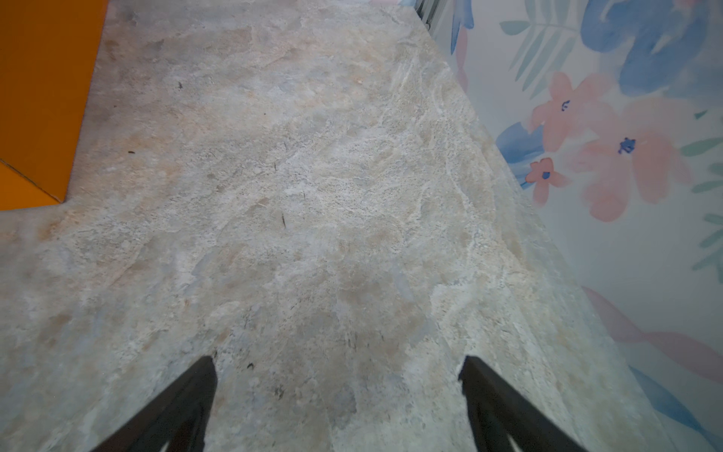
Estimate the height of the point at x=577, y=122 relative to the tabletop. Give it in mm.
42 millimetres

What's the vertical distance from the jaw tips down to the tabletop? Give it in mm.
70 millimetres

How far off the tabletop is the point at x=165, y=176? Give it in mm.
0 millimetres

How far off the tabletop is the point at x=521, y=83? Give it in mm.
26 millimetres

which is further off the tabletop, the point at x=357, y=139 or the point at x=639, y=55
the point at x=639, y=55

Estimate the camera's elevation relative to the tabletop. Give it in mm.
175 millimetres

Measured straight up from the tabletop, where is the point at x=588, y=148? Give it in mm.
37 millimetres

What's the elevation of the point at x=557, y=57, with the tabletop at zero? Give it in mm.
62 millimetres

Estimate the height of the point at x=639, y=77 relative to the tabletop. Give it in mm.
89 millimetres

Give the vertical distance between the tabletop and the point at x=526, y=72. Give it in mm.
36 millimetres

